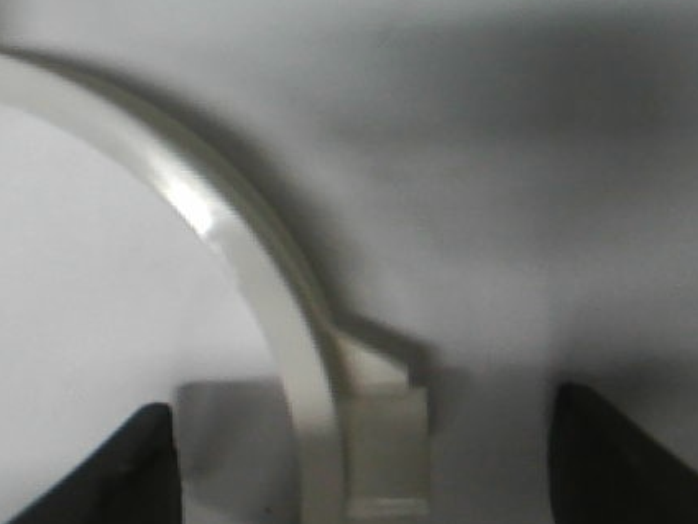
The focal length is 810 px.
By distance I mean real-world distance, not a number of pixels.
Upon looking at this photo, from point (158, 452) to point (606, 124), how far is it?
7.7 centimetres

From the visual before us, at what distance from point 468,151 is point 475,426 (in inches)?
1.66

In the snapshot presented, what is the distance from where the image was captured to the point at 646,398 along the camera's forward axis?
123 millimetres

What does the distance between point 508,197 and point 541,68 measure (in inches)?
0.76

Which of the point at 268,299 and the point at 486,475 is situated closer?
the point at 268,299

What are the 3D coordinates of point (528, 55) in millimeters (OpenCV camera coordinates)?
(26, -30, 116)

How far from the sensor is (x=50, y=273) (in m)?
0.127

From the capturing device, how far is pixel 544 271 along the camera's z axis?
0.121m

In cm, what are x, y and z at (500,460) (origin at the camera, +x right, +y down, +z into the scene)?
(2.3, 3.1, 12.6)

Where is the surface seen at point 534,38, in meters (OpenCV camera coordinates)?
(0.027, -0.032, 0.116)

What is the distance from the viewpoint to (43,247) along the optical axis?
0.126 m

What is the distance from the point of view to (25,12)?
11.9 cm

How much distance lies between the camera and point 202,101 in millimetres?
120

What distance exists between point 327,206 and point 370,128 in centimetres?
1.3

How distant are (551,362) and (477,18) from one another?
5.2cm

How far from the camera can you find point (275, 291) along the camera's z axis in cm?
10.4

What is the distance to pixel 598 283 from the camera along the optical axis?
0.121m

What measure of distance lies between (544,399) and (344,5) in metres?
0.066

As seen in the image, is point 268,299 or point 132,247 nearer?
point 268,299

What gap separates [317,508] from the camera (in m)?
0.110
